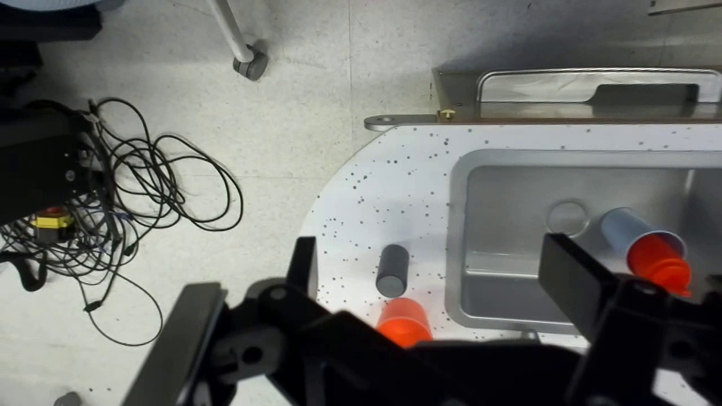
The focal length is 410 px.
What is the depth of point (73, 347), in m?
1.330
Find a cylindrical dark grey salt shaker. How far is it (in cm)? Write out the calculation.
Position in the image: (392, 275)
Edges: (378, 268), (407, 273)
Apparent size = sqrt((407 - 378)^2 + (273 - 268)^2) = 29 px
Actual size: about 2.5 cm
Depth = focal length * actual size / apparent size = 410 * 2.5 / 29 = 35.3 cm
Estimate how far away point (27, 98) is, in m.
1.034
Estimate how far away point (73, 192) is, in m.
0.977
